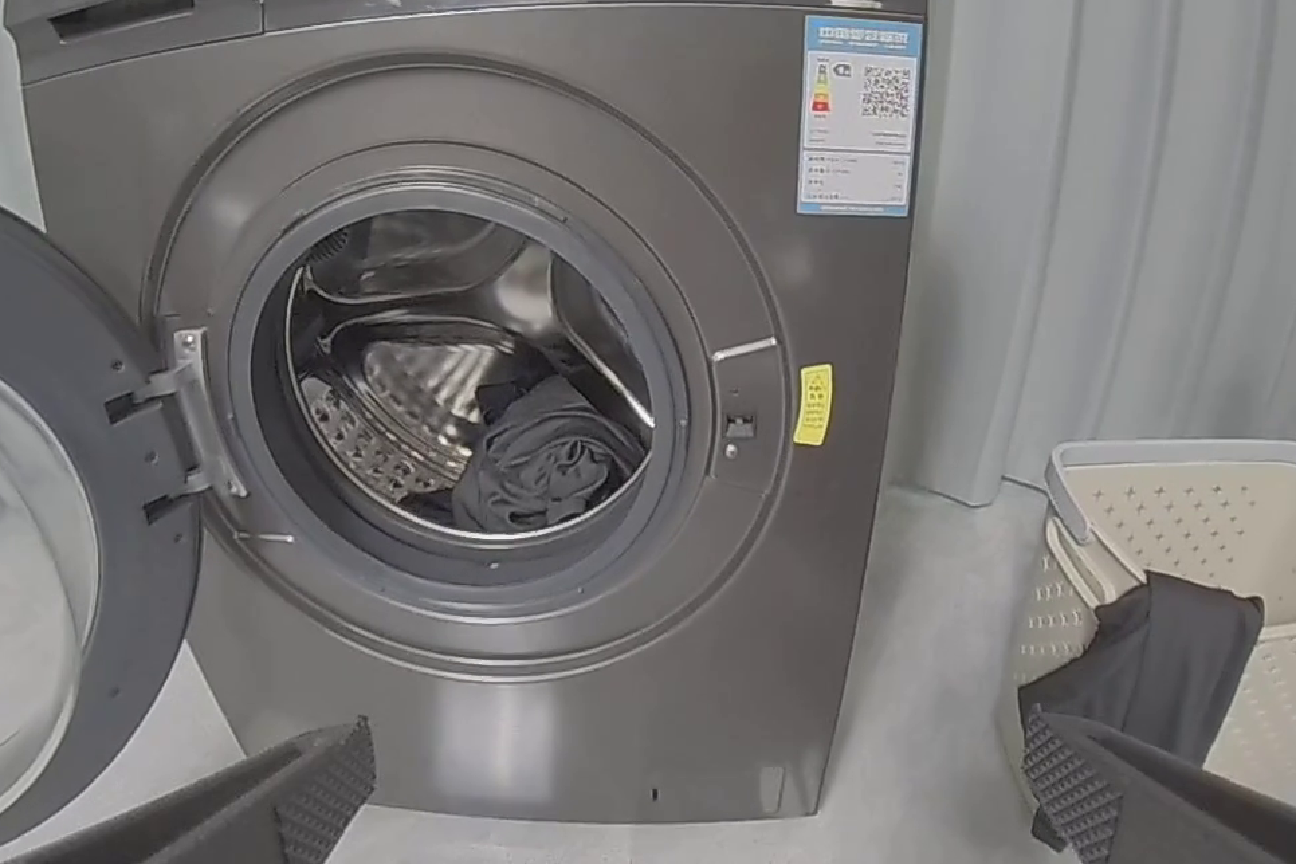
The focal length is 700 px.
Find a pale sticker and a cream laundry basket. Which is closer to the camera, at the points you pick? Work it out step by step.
Pale sticker: pixel (860, 62), depth ≈ 35.6 cm
Cream laundry basket: pixel (1289, 527), depth ≈ 64.2 cm
Compare the depths: 35.6 < 64.2
Answer: pale sticker
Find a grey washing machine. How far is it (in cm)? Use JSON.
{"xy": [448, 328], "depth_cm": 74.4}
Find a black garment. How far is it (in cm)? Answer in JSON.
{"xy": [1163, 663], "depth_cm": 41.8}
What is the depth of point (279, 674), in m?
0.540
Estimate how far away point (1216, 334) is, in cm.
109.8
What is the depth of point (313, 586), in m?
0.509
